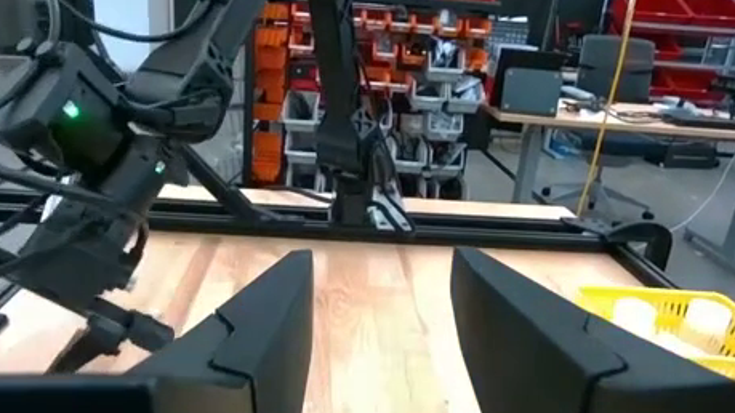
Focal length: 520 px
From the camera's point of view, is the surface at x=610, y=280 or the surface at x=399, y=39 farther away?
the surface at x=399, y=39

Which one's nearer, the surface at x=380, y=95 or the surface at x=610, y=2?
the surface at x=380, y=95

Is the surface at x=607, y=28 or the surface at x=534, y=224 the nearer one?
the surface at x=534, y=224

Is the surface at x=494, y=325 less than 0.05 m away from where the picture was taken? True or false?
false

